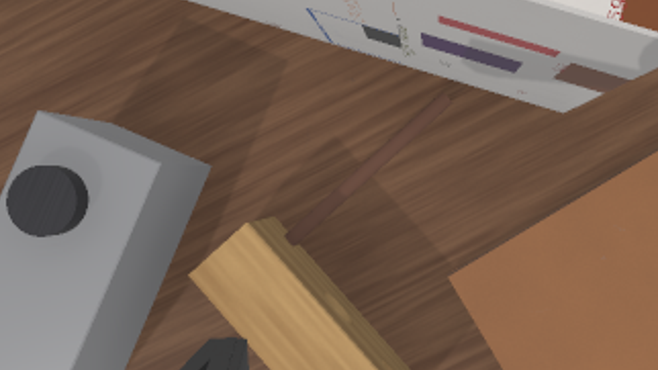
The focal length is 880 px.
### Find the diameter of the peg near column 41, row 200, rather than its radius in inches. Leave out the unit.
0.7

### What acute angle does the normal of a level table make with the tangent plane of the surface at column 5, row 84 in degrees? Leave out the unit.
90

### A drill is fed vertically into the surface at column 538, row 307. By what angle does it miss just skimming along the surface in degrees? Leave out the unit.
90

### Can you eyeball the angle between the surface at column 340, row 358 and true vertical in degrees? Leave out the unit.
90

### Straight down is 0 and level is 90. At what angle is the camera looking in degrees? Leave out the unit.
6

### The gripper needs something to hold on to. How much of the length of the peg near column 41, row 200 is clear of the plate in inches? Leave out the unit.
0.3

